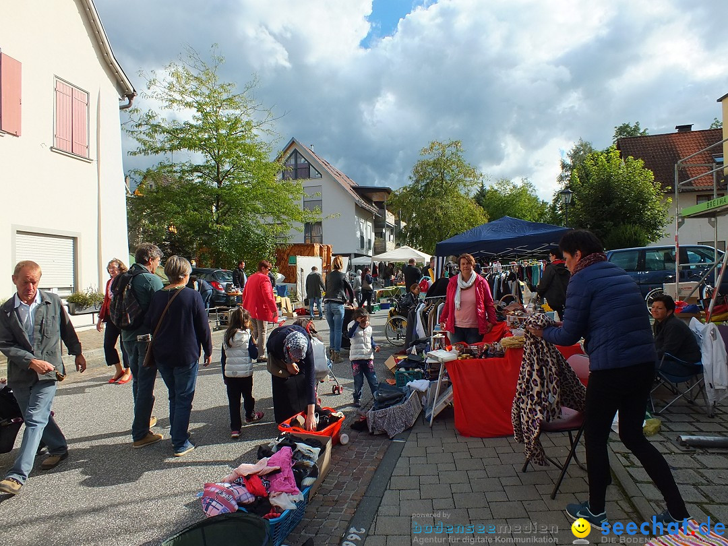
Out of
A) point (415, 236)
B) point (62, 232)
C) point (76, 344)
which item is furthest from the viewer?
point (415, 236)

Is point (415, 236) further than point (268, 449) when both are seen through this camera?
Yes

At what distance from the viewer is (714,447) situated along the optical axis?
12.8 feet

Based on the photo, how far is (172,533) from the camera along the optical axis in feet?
9.58

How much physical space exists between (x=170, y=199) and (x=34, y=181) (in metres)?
7.63

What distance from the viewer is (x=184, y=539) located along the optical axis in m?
2.44

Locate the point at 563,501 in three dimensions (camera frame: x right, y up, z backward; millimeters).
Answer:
(1423, -1625, -3152)

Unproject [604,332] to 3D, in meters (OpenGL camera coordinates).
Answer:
(1.47, -0.36, -2.69)

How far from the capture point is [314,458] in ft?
11.1

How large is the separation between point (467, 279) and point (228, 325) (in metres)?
3.17

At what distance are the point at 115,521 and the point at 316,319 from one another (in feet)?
40.2

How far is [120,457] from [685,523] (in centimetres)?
452

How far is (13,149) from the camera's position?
10312mm

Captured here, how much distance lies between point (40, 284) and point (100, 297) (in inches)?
62.7

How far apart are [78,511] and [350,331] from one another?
3207mm

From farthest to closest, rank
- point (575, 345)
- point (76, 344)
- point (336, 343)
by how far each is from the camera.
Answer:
point (336, 343), point (575, 345), point (76, 344)

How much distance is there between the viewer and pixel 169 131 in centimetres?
1817

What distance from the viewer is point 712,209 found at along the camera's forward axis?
6.26m

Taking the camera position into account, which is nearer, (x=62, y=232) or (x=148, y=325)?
(x=148, y=325)

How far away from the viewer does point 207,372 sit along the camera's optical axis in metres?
7.78

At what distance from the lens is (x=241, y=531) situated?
8.02ft

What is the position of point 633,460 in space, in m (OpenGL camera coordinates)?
(2.27, -1.58, -3.71)

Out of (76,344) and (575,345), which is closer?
(76,344)
